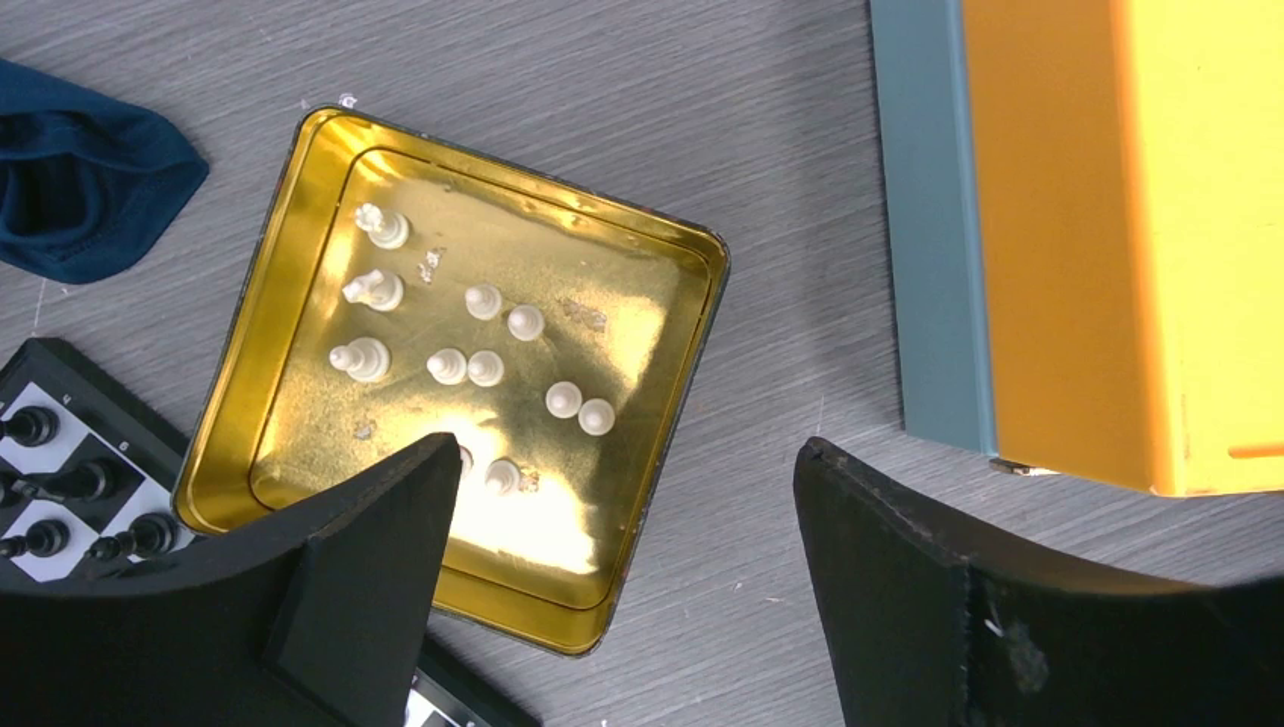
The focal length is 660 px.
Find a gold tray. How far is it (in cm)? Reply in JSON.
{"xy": [617, 268], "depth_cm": 29.2}
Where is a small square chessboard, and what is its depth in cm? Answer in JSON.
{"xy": [114, 432], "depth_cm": 27.6}
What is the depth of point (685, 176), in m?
0.296
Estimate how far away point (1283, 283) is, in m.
0.152
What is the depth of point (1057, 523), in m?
0.298
